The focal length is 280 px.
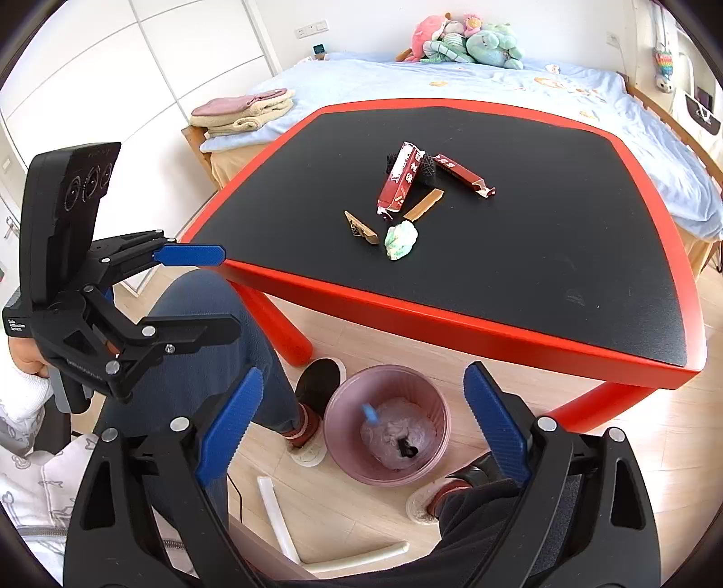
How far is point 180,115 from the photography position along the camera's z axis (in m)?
1.084

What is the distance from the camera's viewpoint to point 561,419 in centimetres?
38.8

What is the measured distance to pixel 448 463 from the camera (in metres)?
0.510

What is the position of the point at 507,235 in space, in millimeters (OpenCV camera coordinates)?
(139, -55, 235)

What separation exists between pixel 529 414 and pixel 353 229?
0.778ft

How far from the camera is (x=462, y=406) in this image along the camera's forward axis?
575mm

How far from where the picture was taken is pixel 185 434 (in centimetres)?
6.3

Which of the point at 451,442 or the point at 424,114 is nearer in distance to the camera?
the point at 424,114

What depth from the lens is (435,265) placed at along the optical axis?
9.28 inches

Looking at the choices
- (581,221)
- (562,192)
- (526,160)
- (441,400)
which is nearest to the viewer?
(581,221)

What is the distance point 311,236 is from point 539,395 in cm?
61.2

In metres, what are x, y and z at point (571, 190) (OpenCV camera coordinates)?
(0.258, -0.127, 0.251)

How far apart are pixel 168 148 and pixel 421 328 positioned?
1.643 meters

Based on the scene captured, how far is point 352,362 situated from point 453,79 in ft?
3.406

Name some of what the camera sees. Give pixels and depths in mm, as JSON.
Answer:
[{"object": "pink waste bin", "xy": [339, 407], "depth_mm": 467}, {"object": "small black clip", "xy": [408, 448], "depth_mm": 537}, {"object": "black table", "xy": [542, 253], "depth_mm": 215}, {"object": "bed", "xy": [497, 81], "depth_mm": 713}, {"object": "wooden clothespin", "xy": [360, 230], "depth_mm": 268}, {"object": "white stick", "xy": [275, 506], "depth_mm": 507}]

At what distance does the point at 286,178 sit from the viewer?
394 millimetres

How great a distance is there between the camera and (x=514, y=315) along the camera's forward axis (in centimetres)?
19.1

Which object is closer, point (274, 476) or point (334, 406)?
point (334, 406)
